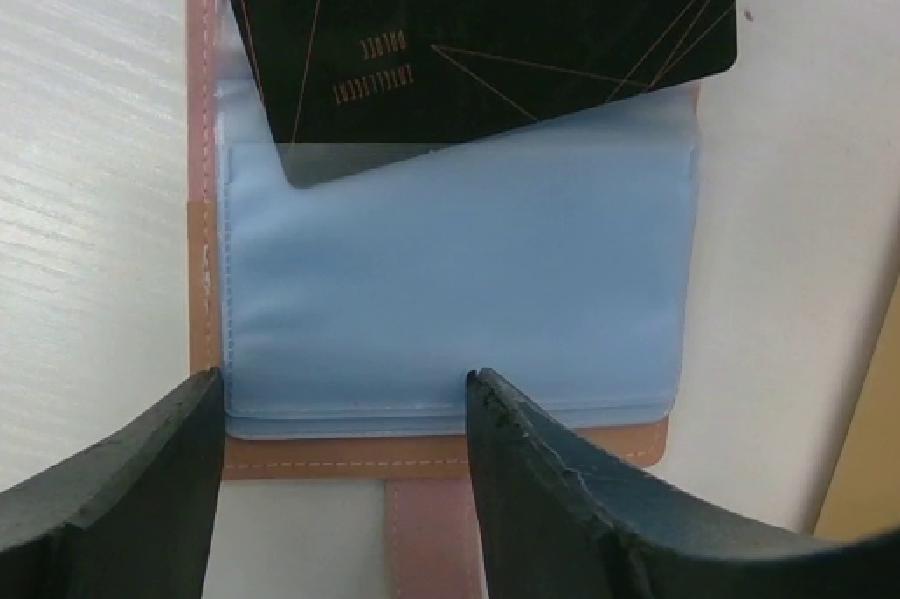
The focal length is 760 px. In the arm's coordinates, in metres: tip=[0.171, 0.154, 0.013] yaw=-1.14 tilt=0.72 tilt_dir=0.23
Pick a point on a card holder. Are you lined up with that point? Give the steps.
Card holder: at (491, 255)
Spot straight below the gripper: (342, 382)
Error right in the image ≈ 0.029 m
Error up in the image ≈ 0.024 m
Image right, in the arm's axes = (cos(yaw), sin(yaw)) = (cos(-1.14), sin(-1.14)) = (0.418, -0.909)
Image up, in the arm's axes = (-sin(yaw), cos(yaw)) = (0.909, 0.418)
Move = error right × image right + error up × image up = 0.029 × (0.418, -0.909) + 0.024 × (0.909, 0.418) = (0.034, -0.016) m
New position = tip + move = (0.171, 0.154) + (0.034, -0.016) = (0.205, 0.138) m
Distance to move = √(0.034² + (-0.016)²) = 0.038 m
Lined up (within 0.02 m)? 0.038 ≥ 0.02, so no
